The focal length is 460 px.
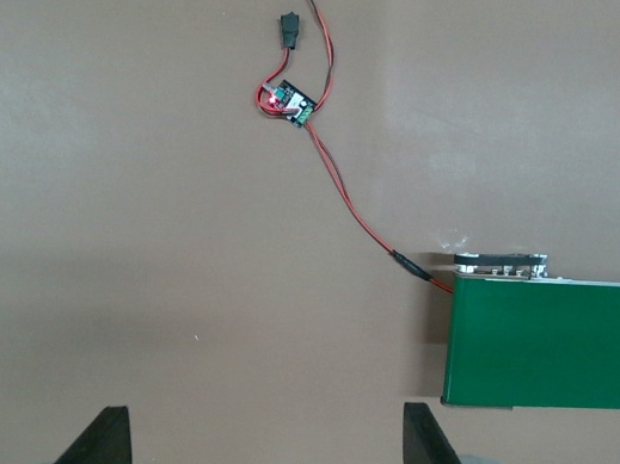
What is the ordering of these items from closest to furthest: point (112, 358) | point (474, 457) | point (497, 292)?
point (497, 292)
point (112, 358)
point (474, 457)

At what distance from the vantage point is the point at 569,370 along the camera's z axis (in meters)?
0.537

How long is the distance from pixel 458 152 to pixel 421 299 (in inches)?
7.48

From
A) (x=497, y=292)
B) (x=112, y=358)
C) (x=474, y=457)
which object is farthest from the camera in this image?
(x=474, y=457)

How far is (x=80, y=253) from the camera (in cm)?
55.3

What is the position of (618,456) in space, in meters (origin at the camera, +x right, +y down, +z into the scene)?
(0.420, 0.306, 0.630)

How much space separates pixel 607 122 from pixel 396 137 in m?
0.268

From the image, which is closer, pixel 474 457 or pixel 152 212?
pixel 152 212

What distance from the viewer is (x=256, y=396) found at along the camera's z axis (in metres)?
0.586

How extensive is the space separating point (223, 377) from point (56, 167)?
1.073 ft

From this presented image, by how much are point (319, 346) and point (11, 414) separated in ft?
1.306

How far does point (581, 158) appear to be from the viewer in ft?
1.925

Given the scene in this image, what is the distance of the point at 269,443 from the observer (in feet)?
1.948

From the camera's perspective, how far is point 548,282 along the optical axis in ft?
1.735

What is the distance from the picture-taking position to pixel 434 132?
0.570m

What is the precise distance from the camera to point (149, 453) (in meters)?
0.583

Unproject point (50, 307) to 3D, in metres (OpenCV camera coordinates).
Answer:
(-0.319, 0.093, 0.557)

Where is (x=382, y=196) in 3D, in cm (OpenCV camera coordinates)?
(8.9, -4.4, 57.3)

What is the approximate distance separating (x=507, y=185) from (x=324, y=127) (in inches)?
9.45

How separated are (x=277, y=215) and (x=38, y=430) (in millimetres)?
408

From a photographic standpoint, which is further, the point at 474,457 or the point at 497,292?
the point at 474,457

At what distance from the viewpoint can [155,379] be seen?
575 millimetres

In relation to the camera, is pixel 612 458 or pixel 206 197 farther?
pixel 612 458
